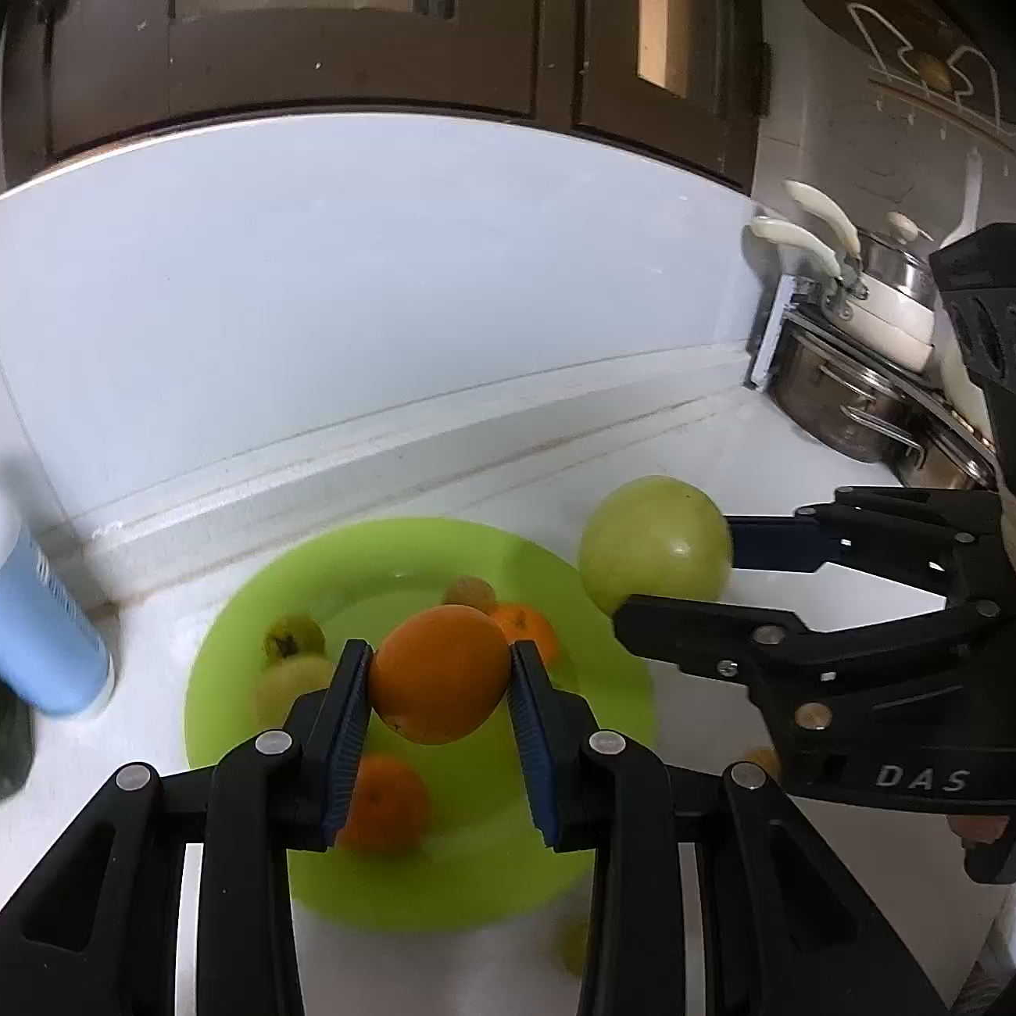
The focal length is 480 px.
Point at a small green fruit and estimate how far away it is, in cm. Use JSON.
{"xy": [295, 633], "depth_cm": 21.3}
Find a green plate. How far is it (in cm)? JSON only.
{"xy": [485, 866], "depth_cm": 15.5}
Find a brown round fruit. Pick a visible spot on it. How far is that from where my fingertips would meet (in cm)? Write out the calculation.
Where the fingertips would meet: pixel (438, 656), depth ≈ 13.1 cm
Brown round fruit: pixel (442, 668), depth ≈ 10.3 cm
Ahead = object depth - fingertip depth = 10.3 - 13.1 = -2.8 cm
Right of the fingertips ≈ 0.1 cm
Down from the fingertips ≈ -0.5 cm
Distance = √(ahead² + right² + down²) = √((-2.8)² + 0.1² + (-0.5)²) = 2.8 cm
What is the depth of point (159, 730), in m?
0.200
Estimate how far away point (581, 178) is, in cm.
25.1
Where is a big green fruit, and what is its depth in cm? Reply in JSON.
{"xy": [655, 538], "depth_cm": 12.2}
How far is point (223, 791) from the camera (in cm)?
6.3
